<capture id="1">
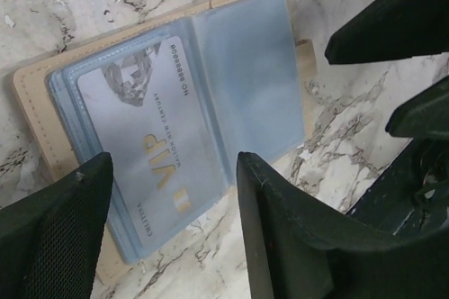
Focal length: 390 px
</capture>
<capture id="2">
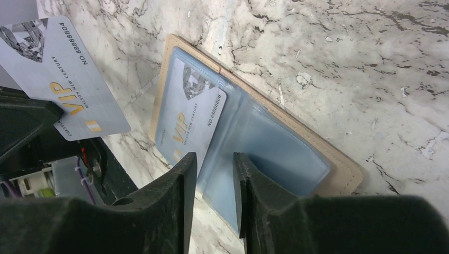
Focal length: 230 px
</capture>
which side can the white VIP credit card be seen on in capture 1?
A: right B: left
B
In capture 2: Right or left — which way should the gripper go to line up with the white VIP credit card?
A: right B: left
B
